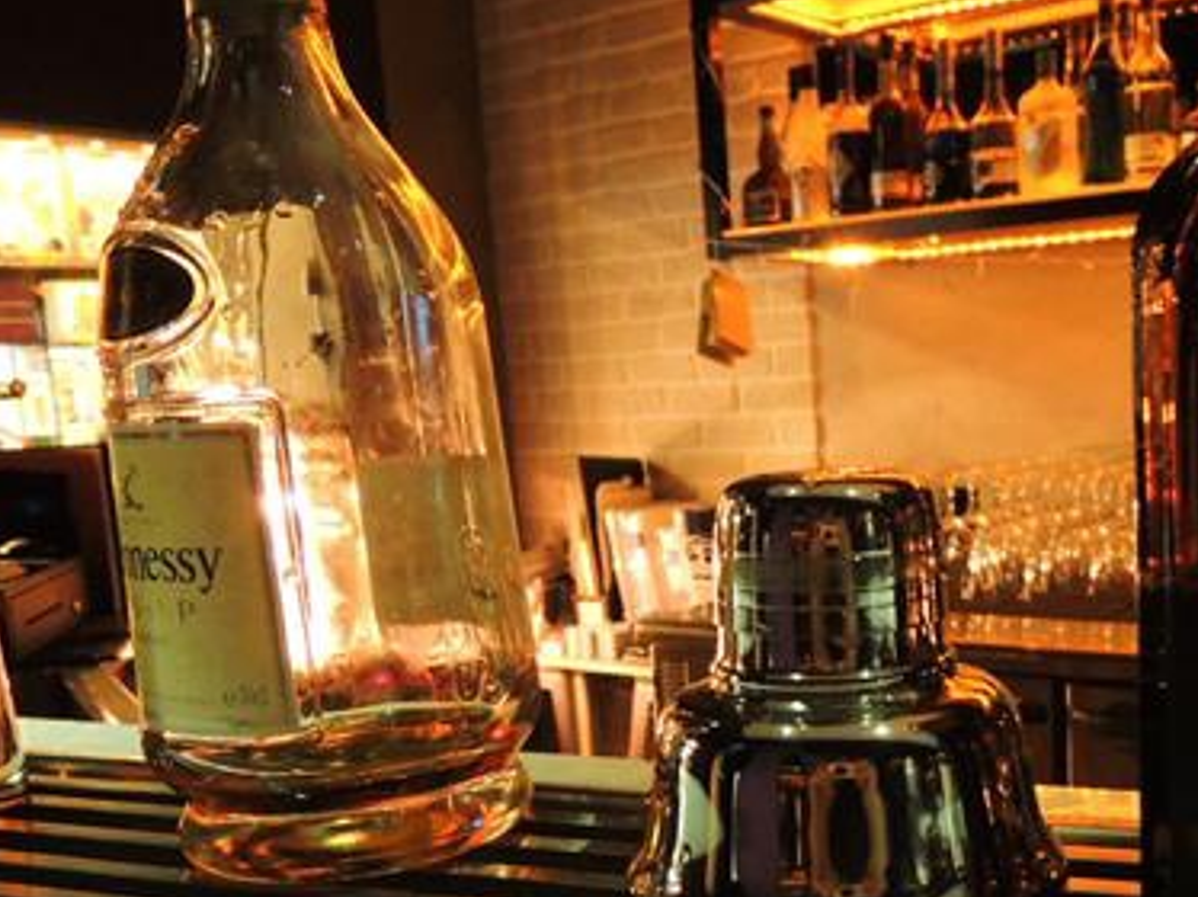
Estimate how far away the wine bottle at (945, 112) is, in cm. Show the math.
Endpoints: (944, 40), (950, 202)
Physical size ~ 28.4 cm
Size in the image = sqrt((950 - 944)**2 + (202 - 40)**2) = 162 px
Focal length ~ 1420 px
Depth = focal length * physical size / size in the image = 1420 * 28.4 / 162 = 248.9 cm
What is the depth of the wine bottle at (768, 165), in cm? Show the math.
Endpoints: (763, 103), (769, 225)
Physical size ~ 23.4 cm
Size in the image = sqrt((769 - 763)**2 + (225 - 103)**2) = 122 px
Depth = focal length * physical size / size in the image = 1420 * 23.4 / 122 = 272.4 cm
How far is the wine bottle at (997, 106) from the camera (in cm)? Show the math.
Endpoints: (989, 34), (996, 198)
Physical size ~ 28.0 cm
Size in the image = sqrt((996 - 989)**2 + (198 - 34)**2) = 164 px
Depth = focal length * physical size / size in the image = 1420 * 28.0 / 164 = 242.4 cm
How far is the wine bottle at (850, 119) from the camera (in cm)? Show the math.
Endpoints: (849, 43), (852, 214)
Physical size ~ 31.2 cm
Size in the image = sqrt((852 - 849)**2 + (214 - 43)**2) = 171 px
Depth = focal length * physical size / size in the image = 1420 * 31.2 / 171 = 259.1 cm
